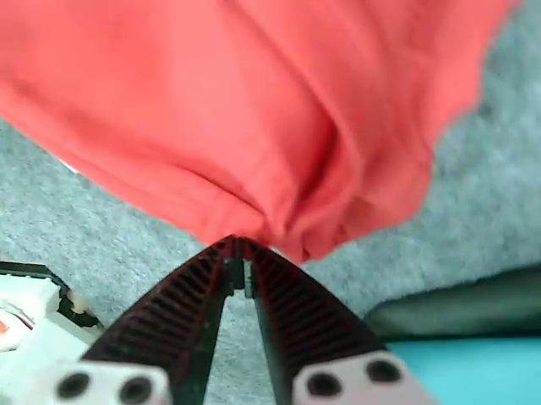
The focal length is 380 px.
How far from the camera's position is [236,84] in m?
0.13

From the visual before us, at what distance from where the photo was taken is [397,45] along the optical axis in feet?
0.37

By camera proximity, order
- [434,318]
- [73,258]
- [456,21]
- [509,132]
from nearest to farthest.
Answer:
1. [456,21]
2. [509,132]
3. [434,318]
4. [73,258]

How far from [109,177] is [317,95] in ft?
0.30

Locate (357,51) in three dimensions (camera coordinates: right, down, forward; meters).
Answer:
(0.028, -0.044, 0.115)

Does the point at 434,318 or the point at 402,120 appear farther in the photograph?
the point at 434,318

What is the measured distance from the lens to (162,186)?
0.508 ft

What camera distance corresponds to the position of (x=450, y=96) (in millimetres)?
116

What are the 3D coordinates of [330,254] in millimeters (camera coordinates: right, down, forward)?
(29, 26, 174)

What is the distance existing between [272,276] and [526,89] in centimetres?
9.5

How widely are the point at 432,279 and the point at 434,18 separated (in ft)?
0.36

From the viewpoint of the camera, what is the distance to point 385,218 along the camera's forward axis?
0.471 feet

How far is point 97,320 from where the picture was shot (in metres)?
0.26

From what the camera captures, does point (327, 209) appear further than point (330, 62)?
Yes

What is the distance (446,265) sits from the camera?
162 mm

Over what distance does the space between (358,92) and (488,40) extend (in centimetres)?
3.7

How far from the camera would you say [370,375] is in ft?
0.26

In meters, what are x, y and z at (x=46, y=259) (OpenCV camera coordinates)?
(-0.130, 0.037, 0.228)

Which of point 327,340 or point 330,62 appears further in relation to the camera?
point 330,62

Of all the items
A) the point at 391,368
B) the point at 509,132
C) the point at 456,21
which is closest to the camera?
the point at 391,368

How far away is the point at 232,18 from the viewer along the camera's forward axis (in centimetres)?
11.8

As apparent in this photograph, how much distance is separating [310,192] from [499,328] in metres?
0.10
